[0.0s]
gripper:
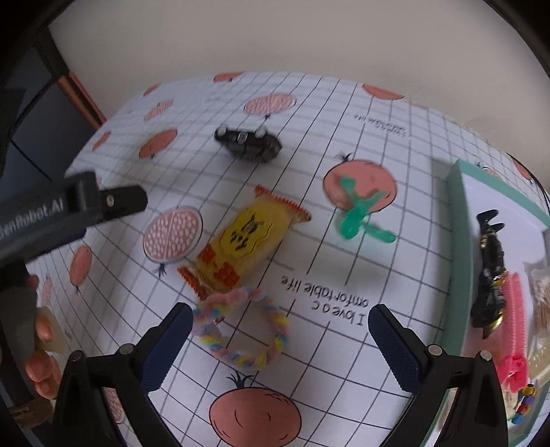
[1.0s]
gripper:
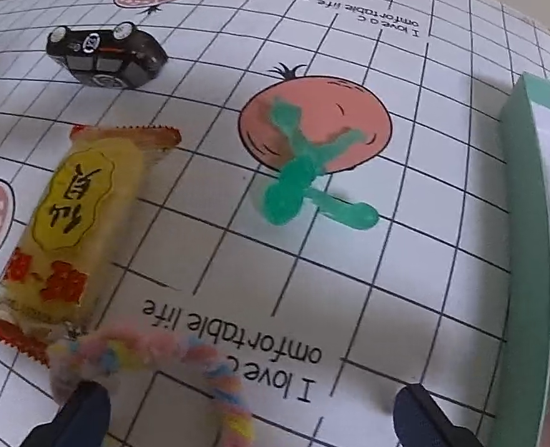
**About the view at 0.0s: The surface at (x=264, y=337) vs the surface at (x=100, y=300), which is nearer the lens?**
Depth-wise, of the surface at (x=264, y=337) and the surface at (x=100, y=300), the nearer is the surface at (x=264, y=337).

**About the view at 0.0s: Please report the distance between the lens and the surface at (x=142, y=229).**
The surface at (x=142, y=229) is at a depth of 196 millimeters.

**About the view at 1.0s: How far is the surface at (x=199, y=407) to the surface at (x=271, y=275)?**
The real-world distance between the surface at (x=199, y=407) and the surface at (x=271, y=275) is approximately 53 millimeters.

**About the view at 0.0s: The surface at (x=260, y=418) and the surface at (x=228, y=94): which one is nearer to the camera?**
Between the surface at (x=260, y=418) and the surface at (x=228, y=94), the one that comes first in depth is the surface at (x=260, y=418).

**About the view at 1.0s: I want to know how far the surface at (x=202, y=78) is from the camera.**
From where the picture was taken, the surface at (x=202, y=78) is about 187 millimeters away.

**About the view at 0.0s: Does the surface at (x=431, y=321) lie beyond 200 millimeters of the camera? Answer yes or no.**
no

